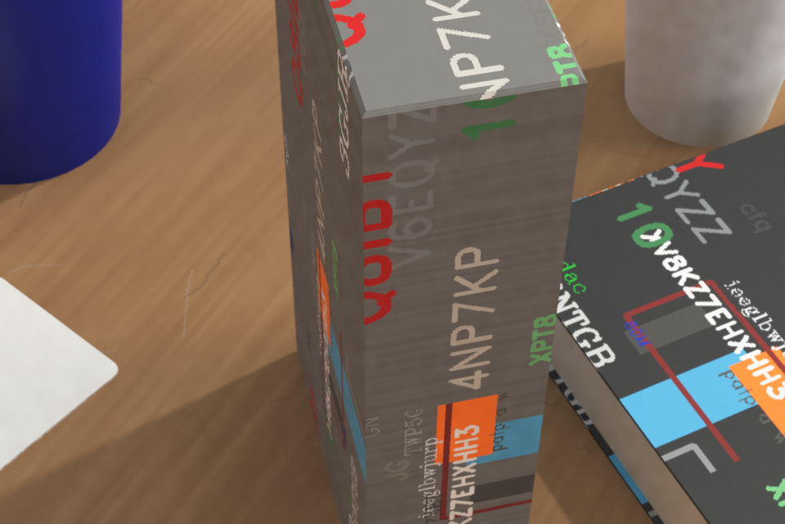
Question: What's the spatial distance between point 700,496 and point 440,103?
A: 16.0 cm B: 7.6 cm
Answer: A: 16.0 cm

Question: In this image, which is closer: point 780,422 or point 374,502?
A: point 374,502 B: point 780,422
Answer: A: point 374,502

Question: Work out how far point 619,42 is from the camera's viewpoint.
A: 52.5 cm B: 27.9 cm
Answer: A: 52.5 cm

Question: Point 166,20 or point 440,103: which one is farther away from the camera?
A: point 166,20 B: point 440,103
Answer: A: point 166,20

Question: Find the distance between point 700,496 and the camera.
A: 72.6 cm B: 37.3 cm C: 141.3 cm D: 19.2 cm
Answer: B: 37.3 cm

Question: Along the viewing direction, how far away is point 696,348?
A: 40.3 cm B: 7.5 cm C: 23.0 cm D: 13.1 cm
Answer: A: 40.3 cm

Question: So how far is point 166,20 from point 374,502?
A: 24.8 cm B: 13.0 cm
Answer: A: 24.8 cm

